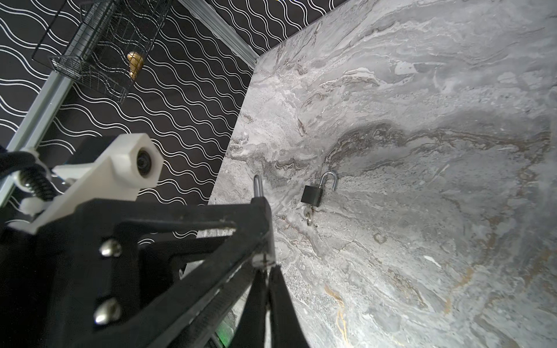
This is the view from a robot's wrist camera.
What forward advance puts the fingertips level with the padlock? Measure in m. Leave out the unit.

0.204

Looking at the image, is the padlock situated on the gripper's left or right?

right

